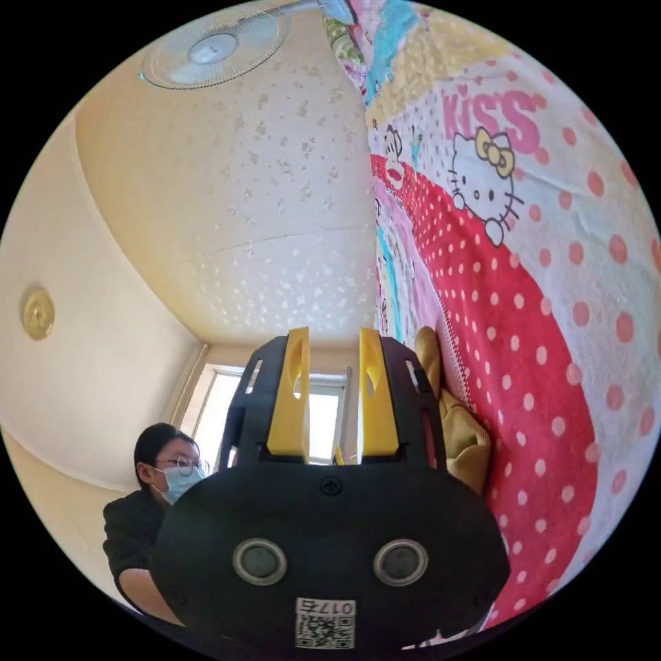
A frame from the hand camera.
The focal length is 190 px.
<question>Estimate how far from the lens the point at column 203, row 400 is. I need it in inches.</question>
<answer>Roughly 84.3 inches.</answer>
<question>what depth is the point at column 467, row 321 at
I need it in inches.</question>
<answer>I'd say 4.8 inches.</answer>
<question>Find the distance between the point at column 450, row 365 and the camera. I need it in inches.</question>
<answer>It's about 6.2 inches away.</answer>
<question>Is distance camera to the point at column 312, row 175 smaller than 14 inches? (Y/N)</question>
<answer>N</answer>
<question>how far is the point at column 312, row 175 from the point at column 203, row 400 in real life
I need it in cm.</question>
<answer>Around 267.6 centimeters.</answer>
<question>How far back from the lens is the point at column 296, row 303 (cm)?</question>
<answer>155.6 centimeters.</answer>
